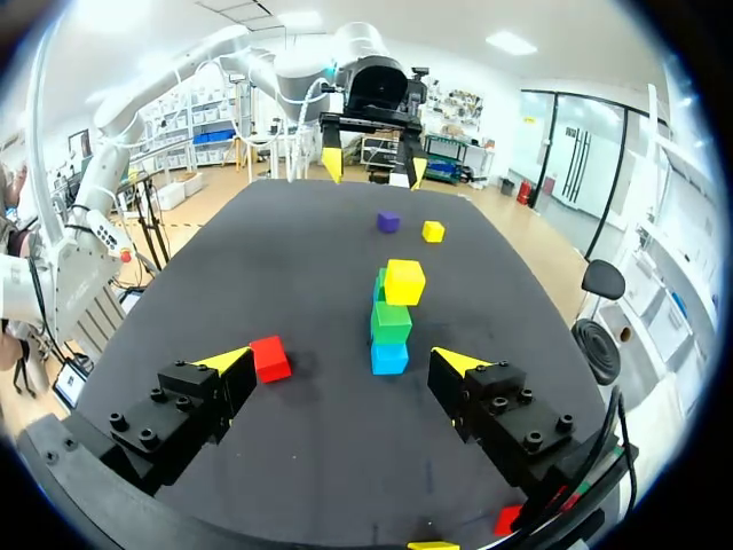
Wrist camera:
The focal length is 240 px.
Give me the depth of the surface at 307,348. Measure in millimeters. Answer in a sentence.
The surface at 307,348 lies at roughly 240 mm from the camera.
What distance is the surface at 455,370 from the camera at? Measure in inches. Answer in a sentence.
From where the picture was taken, the surface at 455,370 is about 3.0 in away.
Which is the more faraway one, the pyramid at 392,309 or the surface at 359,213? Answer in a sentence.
Comparing the surface at 359,213 and the pyramid at 392,309, the more distant object is the surface at 359,213.
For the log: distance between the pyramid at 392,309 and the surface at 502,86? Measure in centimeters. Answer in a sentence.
Going straight from the pyramid at 392,309 to the surface at 502,86 covers 516.5 cm.
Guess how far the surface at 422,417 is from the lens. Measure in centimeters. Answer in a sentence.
The camera is separated from the surface at 422,417 by 18.3 cm.
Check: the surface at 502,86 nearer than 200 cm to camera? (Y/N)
N.
